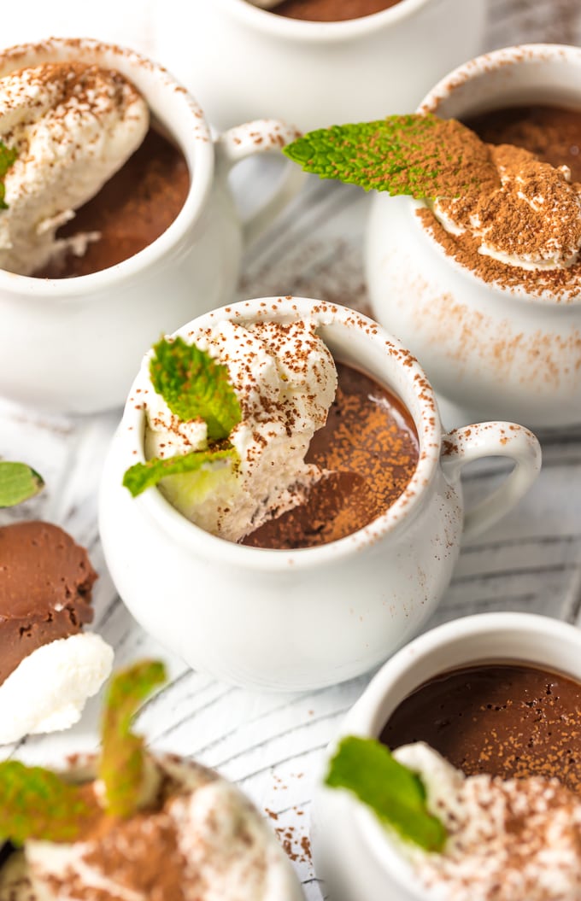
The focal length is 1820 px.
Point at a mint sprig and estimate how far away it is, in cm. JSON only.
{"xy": [400, 155], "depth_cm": 40.4}
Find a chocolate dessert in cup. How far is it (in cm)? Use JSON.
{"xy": [272, 477], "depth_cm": 37.9}
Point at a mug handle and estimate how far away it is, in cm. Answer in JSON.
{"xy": [261, 144], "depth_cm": 41.4}
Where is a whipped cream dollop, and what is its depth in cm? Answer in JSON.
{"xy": [264, 430], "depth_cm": 37.1}
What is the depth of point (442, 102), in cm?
41.7
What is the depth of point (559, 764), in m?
0.37
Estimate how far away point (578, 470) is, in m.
0.45
